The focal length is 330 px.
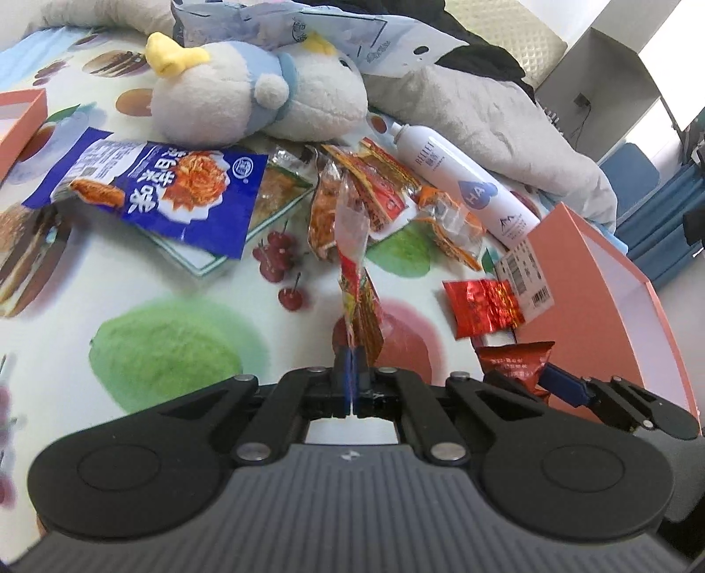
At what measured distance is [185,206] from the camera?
0.642ft

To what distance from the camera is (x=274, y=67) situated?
0.776 ft

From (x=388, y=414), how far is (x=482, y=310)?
23.0 centimetres

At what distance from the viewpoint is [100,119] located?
0.227 meters

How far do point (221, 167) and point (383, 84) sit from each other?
31.7 centimetres

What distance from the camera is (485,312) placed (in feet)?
0.990

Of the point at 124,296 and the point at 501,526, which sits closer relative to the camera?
the point at 501,526

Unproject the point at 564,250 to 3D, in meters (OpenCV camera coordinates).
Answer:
(0.212, -0.025, 0.280)

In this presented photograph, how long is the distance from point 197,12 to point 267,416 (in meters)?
0.328

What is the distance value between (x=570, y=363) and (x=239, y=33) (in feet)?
1.408

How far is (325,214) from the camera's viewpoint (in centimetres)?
24.3

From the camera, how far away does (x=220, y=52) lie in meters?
0.204

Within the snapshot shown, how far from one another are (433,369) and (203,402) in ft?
0.660

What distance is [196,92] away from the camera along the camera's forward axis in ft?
0.645

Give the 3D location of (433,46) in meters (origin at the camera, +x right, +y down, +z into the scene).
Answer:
(0.095, -0.268, 0.310)

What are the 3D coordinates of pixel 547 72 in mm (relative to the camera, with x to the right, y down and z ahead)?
(1199, -1253, 1478)

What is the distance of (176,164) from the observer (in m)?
0.212

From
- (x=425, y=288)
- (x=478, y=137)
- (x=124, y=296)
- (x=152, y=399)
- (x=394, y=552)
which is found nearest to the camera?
(x=394, y=552)

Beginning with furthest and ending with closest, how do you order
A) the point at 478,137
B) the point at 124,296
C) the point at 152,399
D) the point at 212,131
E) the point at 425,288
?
the point at 478,137 > the point at 425,288 > the point at 212,131 > the point at 124,296 > the point at 152,399

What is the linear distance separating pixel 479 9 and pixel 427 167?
166.9 centimetres

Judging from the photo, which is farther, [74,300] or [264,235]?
[264,235]

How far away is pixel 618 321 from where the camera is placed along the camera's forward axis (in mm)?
205

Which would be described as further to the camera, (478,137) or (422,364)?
(478,137)
